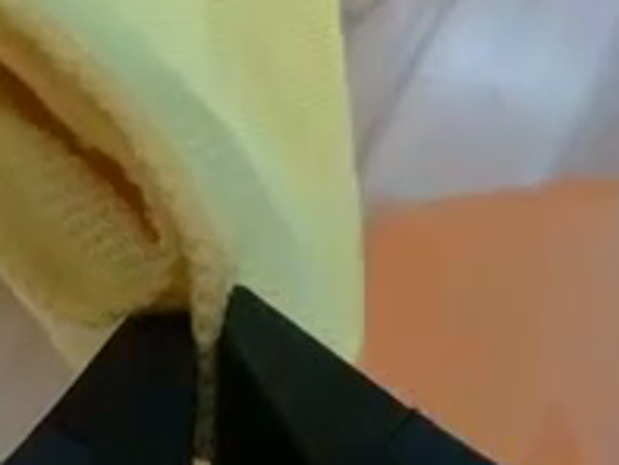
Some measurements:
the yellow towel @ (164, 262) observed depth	10.7 cm
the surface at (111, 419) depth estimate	7.4 cm
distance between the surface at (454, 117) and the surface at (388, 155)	3.2 cm
